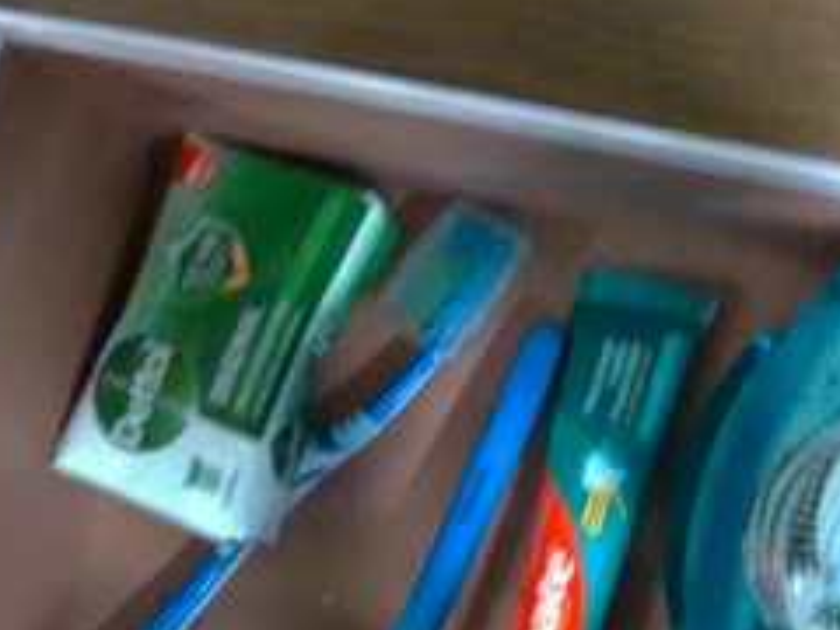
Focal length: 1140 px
How much is the width of the green packet? (in m) Format: JSON
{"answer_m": 0.047}
How far away from the viewer does the green packet sit? (in m) Format: JSON
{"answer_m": 0.262}
What size is the green packet along its longest edge? (in m) Format: JSON
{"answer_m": 0.086}
